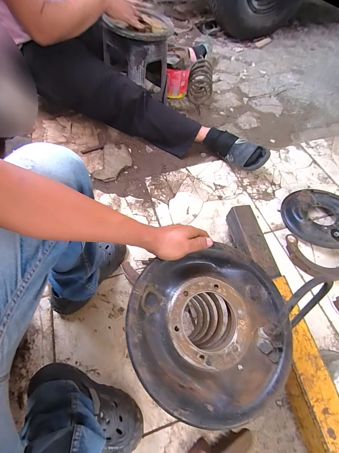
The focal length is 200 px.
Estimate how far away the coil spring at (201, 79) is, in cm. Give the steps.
Edges: (200, 58), (199, 105)
Actual span ≈ 26.4 cm
Span in pixels = √((200 - 199)² + (105 - 58)²) = 47 px
Depth = focal length × actual span / span in pixels = 200 × 26.4 / 47 = 112.3 cm
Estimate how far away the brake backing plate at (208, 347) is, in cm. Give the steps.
Edges: (214, 242), (214, 430)
Actual span ≈ 30.7 cm
Span in pixels = 430 - 242 = 188 px
Depth = focal length × actual span / span in pixels = 200 × 30.7 / 188 = 32.7 cm
